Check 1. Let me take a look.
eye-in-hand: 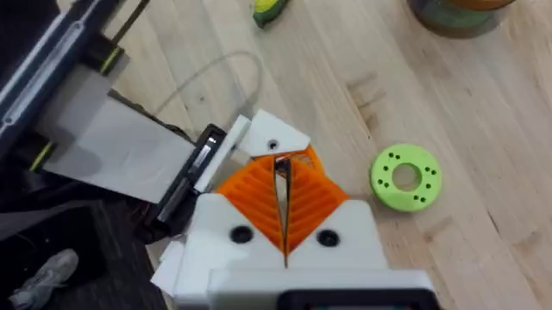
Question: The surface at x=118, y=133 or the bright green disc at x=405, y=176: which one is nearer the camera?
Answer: The surface at x=118, y=133 is closest.

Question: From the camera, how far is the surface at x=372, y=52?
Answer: I'd estimate 46 centimeters.

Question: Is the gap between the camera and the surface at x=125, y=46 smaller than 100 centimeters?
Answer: yep

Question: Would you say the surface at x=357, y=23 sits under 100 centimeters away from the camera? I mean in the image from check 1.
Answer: yep

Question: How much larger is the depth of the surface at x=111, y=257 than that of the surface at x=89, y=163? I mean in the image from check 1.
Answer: By about 107 centimeters.

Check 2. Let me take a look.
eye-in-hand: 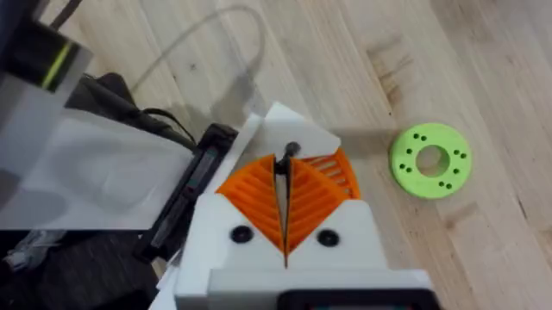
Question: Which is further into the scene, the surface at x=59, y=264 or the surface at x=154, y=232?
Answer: That would be the surface at x=59, y=264.

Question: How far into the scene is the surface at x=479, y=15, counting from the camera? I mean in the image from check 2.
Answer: The camera is 37 centimeters from the surface at x=479, y=15.

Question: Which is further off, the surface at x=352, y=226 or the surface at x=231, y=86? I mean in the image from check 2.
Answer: That would be the surface at x=231, y=86.

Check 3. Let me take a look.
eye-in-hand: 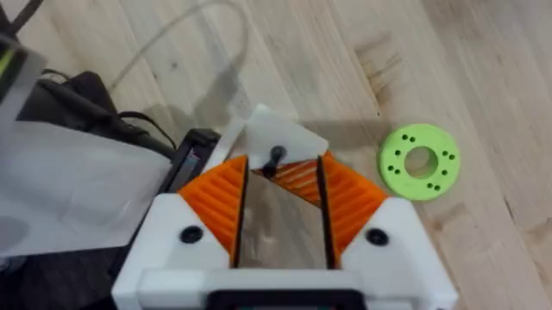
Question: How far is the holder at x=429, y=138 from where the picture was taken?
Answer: I'd say 35 centimeters.

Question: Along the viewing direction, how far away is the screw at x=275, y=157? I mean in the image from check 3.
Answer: The screw at x=275, y=157 sits about 19 centimeters away.

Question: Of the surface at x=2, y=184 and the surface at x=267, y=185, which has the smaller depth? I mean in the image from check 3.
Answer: The surface at x=2, y=184 is in front.

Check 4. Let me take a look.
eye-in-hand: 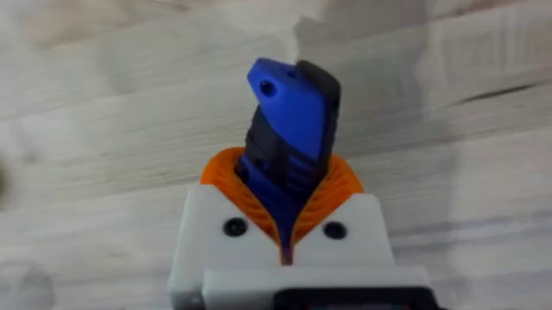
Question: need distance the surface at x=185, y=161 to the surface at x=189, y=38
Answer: That's roughly 11 centimeters.

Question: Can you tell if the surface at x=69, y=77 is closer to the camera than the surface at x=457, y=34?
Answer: nope

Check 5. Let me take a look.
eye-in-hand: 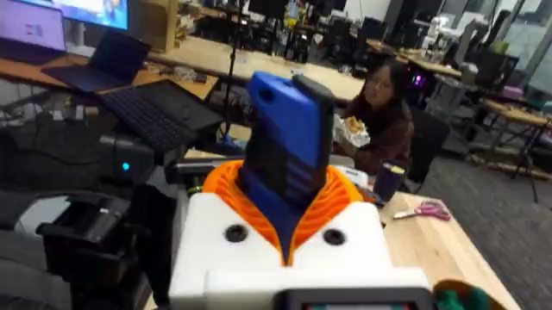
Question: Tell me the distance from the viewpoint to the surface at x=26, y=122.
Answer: Around 214 centimeters.

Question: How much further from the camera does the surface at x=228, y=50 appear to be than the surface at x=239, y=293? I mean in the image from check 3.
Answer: Just about 28 centimeters.

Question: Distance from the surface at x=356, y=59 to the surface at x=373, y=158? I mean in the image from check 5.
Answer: I get 327 centimeters.

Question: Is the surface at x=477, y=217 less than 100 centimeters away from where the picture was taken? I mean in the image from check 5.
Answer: nope

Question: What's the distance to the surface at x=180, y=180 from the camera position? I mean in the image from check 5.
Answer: Depth: 24 centimeters.

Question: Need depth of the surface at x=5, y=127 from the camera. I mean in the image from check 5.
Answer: It's 202 centimeters away.

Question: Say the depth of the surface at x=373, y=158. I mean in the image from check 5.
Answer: Its depth is about 130 centimeters.

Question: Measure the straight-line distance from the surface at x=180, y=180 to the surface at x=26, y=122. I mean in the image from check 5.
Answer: The distance is about 252 centimeters.

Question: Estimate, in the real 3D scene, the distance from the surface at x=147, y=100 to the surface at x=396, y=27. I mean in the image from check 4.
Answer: My estimate is 20 centimeters.

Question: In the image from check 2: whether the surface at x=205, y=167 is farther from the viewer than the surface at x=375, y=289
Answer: yep

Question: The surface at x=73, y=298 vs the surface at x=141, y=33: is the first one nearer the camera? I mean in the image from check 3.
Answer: nope

